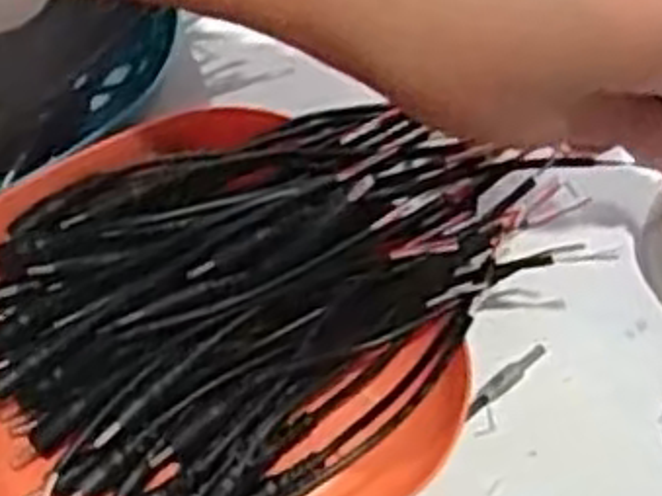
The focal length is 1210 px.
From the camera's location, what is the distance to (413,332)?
34.2cm

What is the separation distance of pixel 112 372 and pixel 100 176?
2.31 inches

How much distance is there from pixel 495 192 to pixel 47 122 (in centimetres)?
14.4

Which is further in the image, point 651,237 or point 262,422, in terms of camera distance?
point 651,237

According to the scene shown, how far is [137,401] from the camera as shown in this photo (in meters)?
0.344

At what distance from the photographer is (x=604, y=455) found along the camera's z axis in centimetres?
36.1

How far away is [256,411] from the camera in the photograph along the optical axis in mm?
342

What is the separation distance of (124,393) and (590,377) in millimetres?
141

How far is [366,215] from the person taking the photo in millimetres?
344

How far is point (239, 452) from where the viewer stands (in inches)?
13.40

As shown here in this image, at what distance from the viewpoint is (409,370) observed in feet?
1.130

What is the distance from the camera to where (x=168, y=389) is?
34.5 cm

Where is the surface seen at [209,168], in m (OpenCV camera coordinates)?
(-0.036, -0.023, 0.362)

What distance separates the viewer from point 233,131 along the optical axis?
0.367 m

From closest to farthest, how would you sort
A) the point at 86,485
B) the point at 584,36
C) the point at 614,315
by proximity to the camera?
the point at 584,36, the point at 86,485, the point at 614,315

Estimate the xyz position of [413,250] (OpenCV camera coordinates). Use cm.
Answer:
(2.3, 0.1, 34.2)

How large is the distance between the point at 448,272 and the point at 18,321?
0.124 m

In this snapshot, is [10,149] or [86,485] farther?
[10,149]

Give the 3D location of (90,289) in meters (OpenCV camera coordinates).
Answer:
(-0.069, 0.012, 0.350)

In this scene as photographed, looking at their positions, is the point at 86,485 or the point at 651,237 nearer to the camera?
the point at 86,485

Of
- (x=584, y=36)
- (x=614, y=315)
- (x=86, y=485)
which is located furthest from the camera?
(x=614, y=315)

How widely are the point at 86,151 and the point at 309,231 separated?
72 millimetres

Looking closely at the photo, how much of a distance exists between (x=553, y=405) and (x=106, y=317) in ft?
0.446
